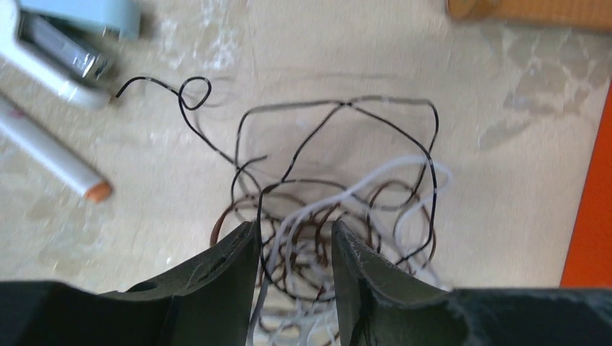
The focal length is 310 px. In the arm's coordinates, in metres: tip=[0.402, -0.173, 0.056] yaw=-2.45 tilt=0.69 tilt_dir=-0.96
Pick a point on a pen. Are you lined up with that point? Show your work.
Pen: at (24, 131)
Where the gripper would land if it went straight down: (293, 208)
Gap right in the image ≈ -0.141 m
Gap up in the image ≈ 0.046 m
Image right, in the arm's axes = (cos(yaw), sin(yaw)) = (cos(-2.45), sin(-2.45)) = (-0.770, -0.638)
Image up, in the arm's axes = (-sin(yaw), cos(yaw)) = (0.638, -0.770)
Move = gap right × image right + gap up × image up = -0.141 × (-0.770, -0.638) + 0.046 × (0.638, -0.770) = (0.138, 0.055) m
Goal = tip + move = (0.402, -0.173) + (0.138, 0.055) = (0.540, -0.118) m
Length of the move = √(0.138² + 0.055²) = 0.149 m
Lined up (within 0.02 m)? 0.149 ≥ 0.02, so no
